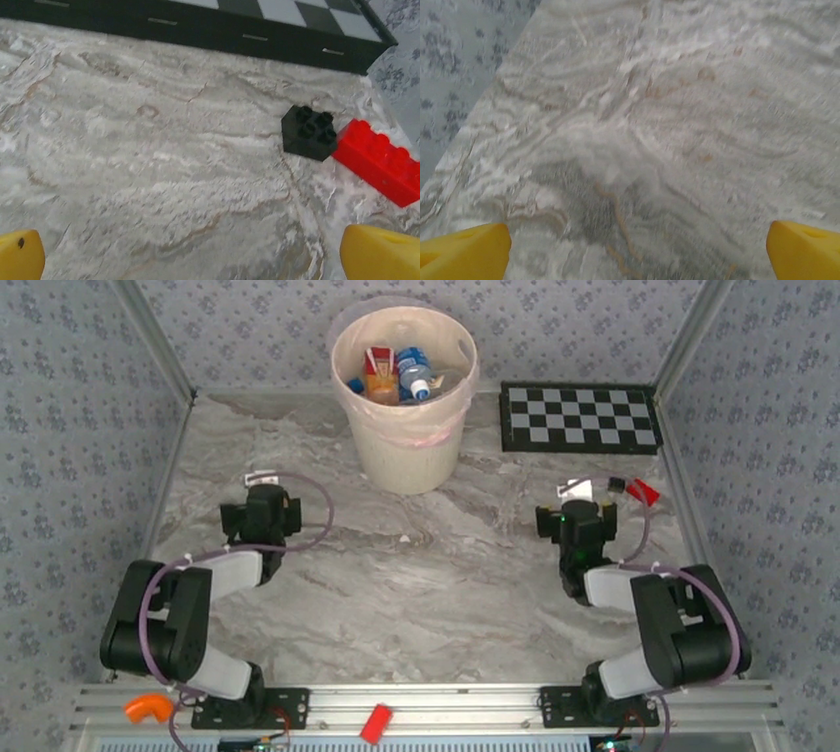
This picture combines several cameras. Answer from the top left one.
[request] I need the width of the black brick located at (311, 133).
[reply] approximately 3.9 cm
